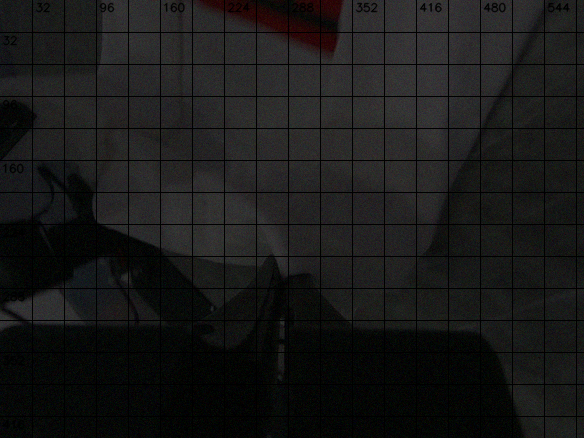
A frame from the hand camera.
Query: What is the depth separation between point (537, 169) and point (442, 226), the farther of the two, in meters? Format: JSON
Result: {"estimate_m": 0.037}
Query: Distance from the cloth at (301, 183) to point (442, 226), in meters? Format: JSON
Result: {"estimate_m": 0.085}
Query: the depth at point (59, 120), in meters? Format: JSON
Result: {"estimate_m": 0.237}
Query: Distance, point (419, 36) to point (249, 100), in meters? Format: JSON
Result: {"estimate_m": 0.118}
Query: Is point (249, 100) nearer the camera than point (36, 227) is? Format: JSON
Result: {"estimate": true}
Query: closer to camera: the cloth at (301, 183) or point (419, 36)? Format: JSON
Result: {"estimate": "point (419, 36)"}
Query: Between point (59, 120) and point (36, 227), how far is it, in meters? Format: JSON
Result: {"estimate_m": 0.236}
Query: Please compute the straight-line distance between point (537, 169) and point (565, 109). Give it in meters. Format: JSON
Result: {"estimate_m": 0.025}
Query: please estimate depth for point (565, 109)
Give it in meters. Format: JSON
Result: {"estimate_m": 0.133}
